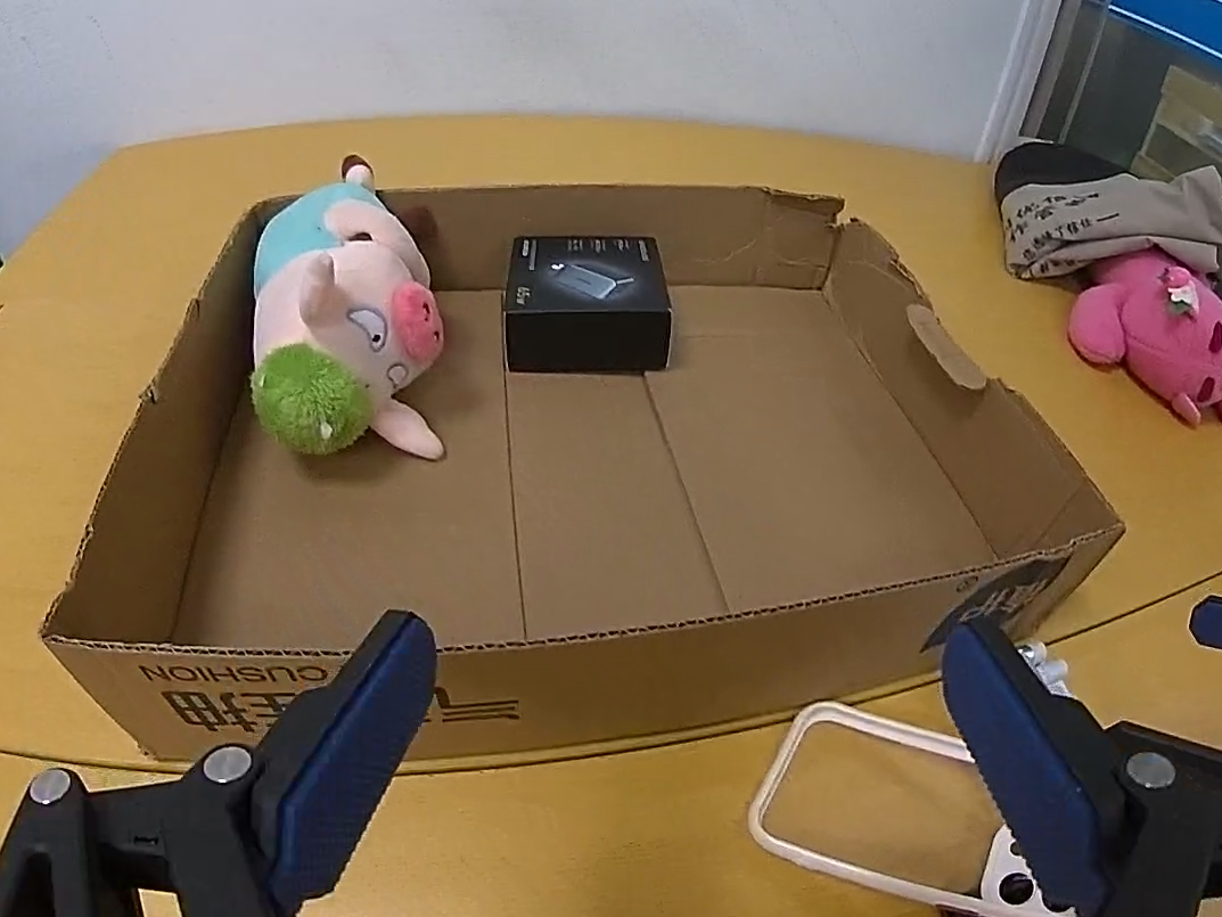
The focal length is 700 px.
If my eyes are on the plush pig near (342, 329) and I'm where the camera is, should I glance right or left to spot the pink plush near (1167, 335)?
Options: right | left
right
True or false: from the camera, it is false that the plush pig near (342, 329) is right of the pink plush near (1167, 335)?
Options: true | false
true
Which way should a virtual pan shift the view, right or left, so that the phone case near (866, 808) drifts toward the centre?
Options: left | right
right
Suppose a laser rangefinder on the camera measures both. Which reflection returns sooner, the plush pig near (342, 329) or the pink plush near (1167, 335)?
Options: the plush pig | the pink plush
the plush pig
